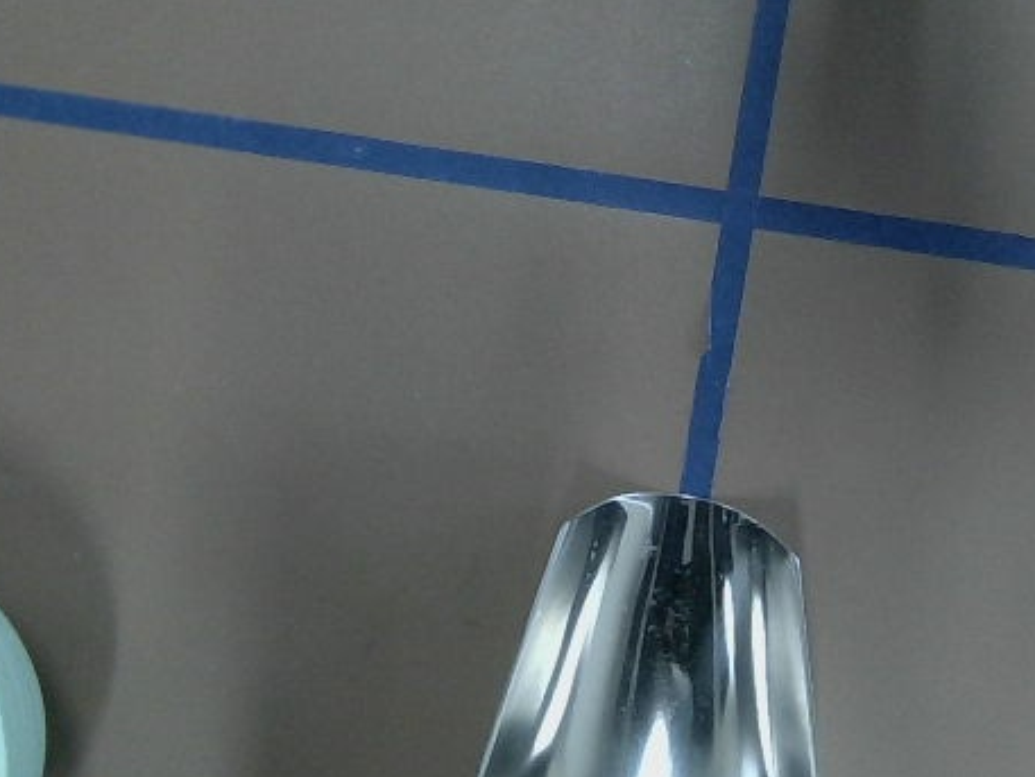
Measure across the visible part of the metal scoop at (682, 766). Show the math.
Actual span ≈ 9.6 cm
Edge pixels: (483, 766), (814, 766)
Span in pixels = 814 - 483 = 331 px
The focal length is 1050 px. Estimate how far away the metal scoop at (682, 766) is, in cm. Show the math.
Distance from the camera = focal length × actual span / span in pixels = 1050 × 9.6 / 331 = 30.5 cm
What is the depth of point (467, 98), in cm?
32.2
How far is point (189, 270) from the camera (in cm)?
32.3
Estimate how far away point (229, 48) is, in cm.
32.2
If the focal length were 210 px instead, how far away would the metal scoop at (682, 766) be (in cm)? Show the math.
Distance from the camera = focal length × actual span / span in pixels = 210 × 9.6 / 331 = 6.1 cm
